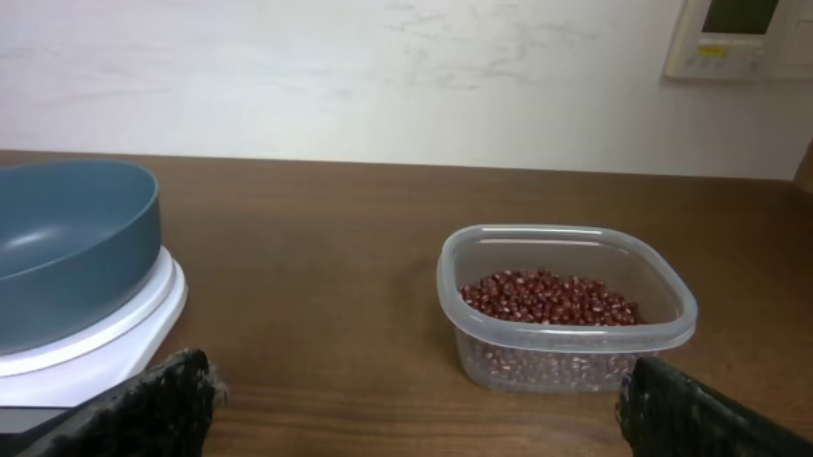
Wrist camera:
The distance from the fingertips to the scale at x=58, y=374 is 287 millimetres.
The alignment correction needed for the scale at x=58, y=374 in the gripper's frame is 225 millimetres to the left and 127 millimetres down.
